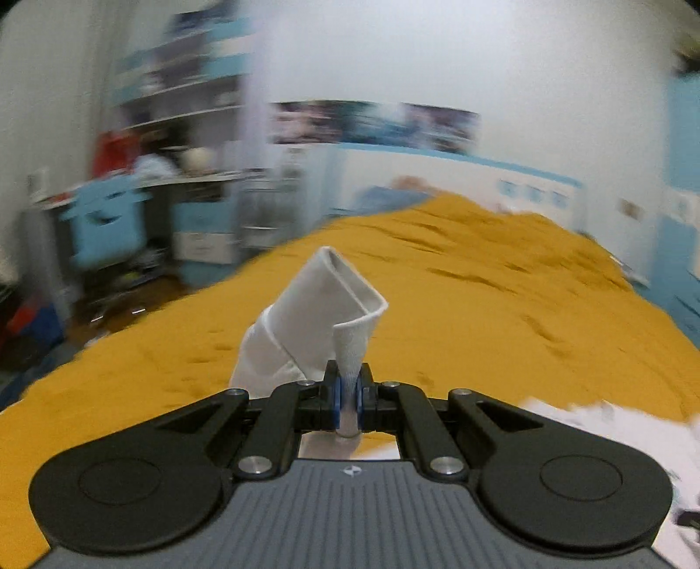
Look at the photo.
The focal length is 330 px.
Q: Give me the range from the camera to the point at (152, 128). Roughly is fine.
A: It's roughly 76 in from the lens.
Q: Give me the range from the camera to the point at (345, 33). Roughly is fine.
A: It's roughly 61 in from the lens.
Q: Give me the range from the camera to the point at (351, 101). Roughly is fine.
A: It's roughly 67 in from the lens.
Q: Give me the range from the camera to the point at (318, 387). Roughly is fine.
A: It's roughly 4 in from the lens.
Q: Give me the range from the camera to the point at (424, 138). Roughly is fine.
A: It's roughly 67 in from the lens.
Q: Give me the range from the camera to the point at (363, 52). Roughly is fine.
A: It's roughly 62 in from the lens.
